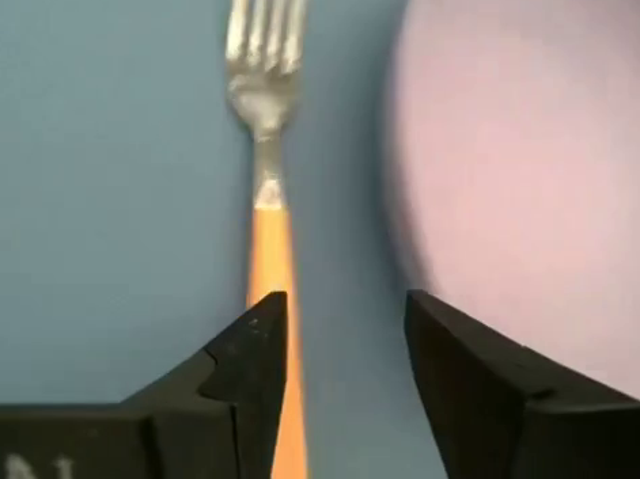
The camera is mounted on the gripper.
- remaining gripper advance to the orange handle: 19 millimeters
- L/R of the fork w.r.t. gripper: left
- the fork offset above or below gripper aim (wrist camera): up 77 millimeters
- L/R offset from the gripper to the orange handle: left 20 millimeters
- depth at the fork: 147 millimeters
